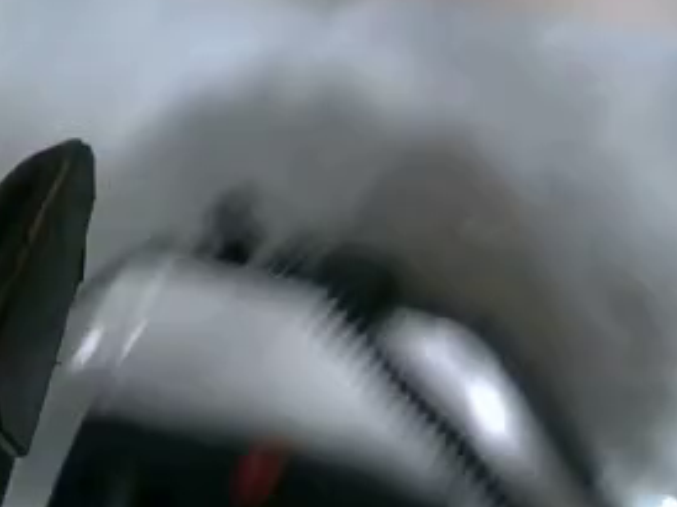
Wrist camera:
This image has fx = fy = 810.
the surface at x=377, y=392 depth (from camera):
49.1 cm
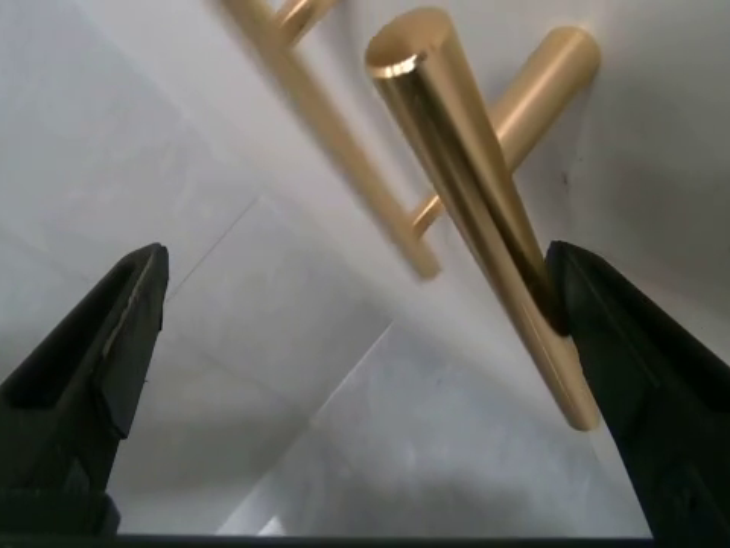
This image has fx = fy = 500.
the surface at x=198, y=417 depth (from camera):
71.3 cm
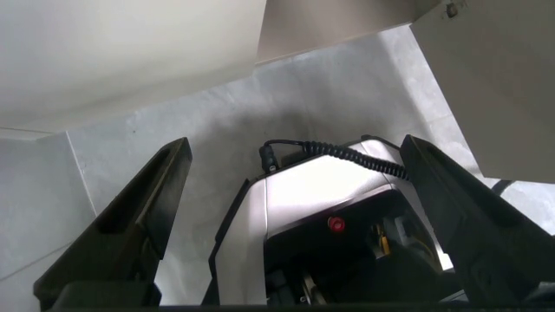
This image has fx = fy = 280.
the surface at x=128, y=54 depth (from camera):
30.3 cm
